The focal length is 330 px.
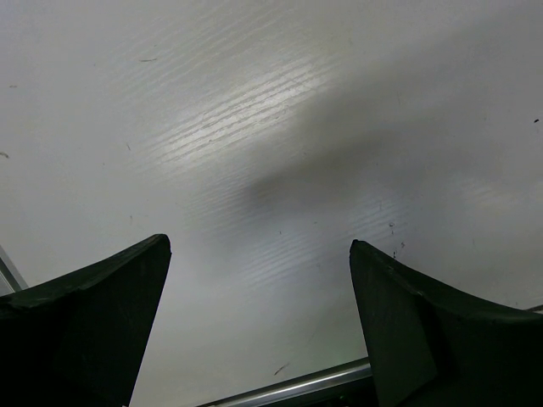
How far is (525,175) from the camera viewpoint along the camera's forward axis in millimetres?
193

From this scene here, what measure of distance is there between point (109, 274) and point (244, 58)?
14.7 centimetres

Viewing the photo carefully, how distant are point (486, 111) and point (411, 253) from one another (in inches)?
3.68

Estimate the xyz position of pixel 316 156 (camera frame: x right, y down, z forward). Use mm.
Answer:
(27, -31, 204)

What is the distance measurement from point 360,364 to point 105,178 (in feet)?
0.73

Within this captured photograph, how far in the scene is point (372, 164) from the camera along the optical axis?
20.1 centimetres

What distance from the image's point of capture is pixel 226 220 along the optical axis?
22.2 centimetres

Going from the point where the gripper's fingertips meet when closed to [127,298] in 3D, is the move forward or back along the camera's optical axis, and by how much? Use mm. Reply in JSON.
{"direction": "back", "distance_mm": 41}

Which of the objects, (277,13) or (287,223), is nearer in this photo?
(277,13)

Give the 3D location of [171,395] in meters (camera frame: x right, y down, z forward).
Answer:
(-0.081, 0.154, 0.269)

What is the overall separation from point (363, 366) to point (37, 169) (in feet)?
0.89

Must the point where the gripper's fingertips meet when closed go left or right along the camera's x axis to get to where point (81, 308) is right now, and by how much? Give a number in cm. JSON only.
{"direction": "left", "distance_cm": 4.1}

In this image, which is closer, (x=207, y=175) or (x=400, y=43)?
(x=400, y=43)

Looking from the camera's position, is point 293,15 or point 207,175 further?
point 207,175

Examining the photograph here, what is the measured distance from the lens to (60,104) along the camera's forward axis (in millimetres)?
214

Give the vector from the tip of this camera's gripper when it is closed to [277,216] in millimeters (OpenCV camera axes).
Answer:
(10, -10, 68)

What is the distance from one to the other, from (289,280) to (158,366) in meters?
0.13

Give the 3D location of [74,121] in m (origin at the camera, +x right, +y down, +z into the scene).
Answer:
(-0.129, -0.056, 0.216)

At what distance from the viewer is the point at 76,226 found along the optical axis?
0.776 ft

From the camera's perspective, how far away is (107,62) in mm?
203

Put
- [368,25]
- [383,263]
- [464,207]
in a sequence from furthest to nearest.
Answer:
[464,207] → [368,25] → [383,263]

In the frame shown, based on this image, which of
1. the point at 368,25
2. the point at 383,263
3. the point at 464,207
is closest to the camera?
the point at 383,263

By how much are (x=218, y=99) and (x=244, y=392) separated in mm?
219

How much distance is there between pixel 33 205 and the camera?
0.774ft

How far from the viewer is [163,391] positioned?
0.27 m

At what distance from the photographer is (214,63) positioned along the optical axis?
0.643ft

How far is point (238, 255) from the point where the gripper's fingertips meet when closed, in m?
0.08
